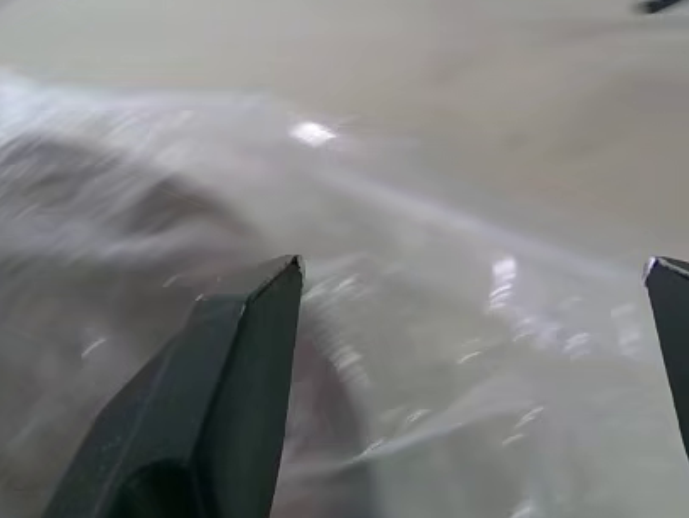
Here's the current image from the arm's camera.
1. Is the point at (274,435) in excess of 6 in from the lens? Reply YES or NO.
NO
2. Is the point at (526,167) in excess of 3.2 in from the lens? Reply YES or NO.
YES
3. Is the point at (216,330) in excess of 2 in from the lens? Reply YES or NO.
YES
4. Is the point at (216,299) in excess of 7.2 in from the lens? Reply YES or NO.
NO
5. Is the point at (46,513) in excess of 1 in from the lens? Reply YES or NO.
YES
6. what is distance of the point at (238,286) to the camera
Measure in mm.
86 mm
